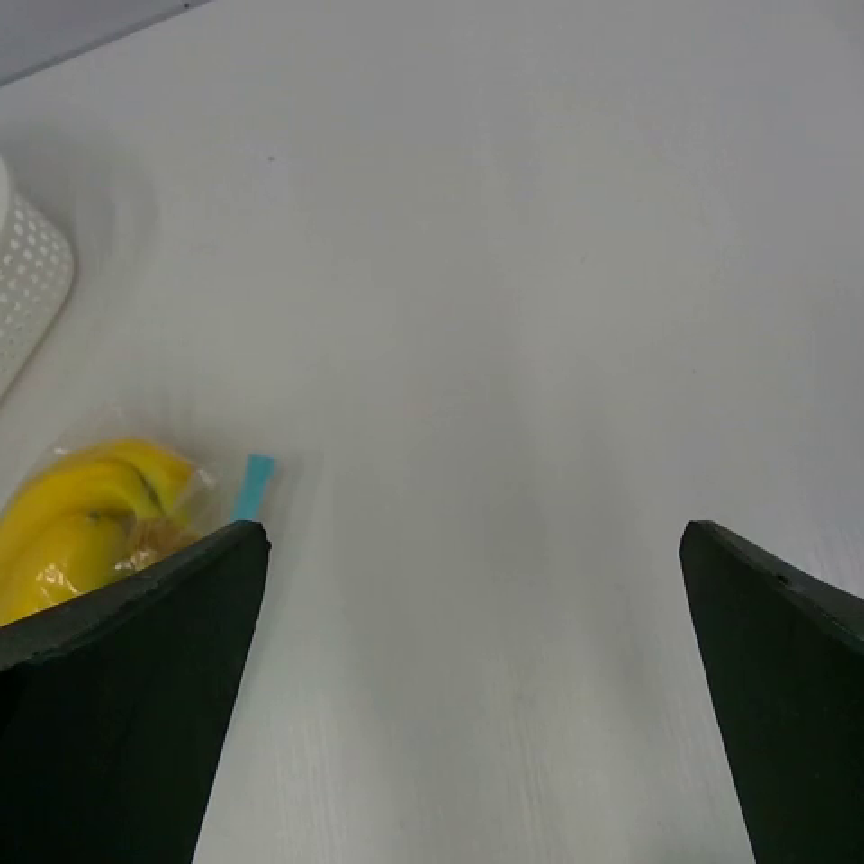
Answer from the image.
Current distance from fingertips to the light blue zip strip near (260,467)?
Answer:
0.312 m
